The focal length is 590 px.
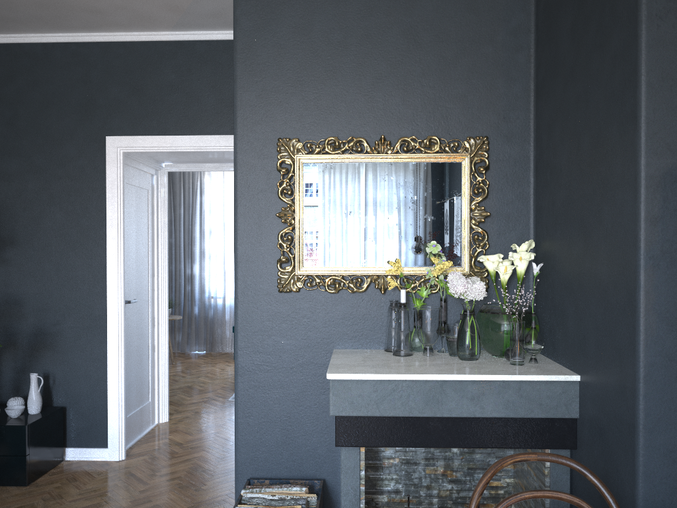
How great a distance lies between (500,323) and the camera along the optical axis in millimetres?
2610

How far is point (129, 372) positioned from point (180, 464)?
85cm

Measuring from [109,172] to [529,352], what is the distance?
306 centimetres

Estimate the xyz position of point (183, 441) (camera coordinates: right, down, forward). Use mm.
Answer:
(-1204, 1382, 4551)

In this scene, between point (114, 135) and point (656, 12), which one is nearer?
point (656, 12)

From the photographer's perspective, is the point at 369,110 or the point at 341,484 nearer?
the point at 341,484

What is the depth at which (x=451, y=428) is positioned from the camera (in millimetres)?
2348

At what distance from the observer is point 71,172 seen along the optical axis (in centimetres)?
414

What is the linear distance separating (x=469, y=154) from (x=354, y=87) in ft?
2.18

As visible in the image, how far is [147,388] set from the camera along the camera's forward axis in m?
4.83

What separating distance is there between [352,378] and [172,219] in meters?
7.00

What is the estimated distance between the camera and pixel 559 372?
7.73ft

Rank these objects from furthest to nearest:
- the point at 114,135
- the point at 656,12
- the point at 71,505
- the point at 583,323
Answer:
the point at 114,135, the point at 71,505, the point at 583,323, the point at 656,12

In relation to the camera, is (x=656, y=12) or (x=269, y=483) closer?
(x=656, y=12)

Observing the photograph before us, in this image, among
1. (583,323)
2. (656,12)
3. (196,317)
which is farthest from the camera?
(196,317)

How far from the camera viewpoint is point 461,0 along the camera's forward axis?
9.52 feet

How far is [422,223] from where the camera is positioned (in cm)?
290

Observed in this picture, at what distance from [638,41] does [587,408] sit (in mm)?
1304

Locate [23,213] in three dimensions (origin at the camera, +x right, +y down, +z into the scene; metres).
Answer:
(-2.24, -0.35, 4.16)

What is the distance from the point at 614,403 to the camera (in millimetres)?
1986

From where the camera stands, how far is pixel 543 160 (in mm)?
2762

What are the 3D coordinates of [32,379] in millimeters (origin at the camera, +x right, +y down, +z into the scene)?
(-2034, 771, 3899)

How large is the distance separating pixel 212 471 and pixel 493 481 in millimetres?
1929
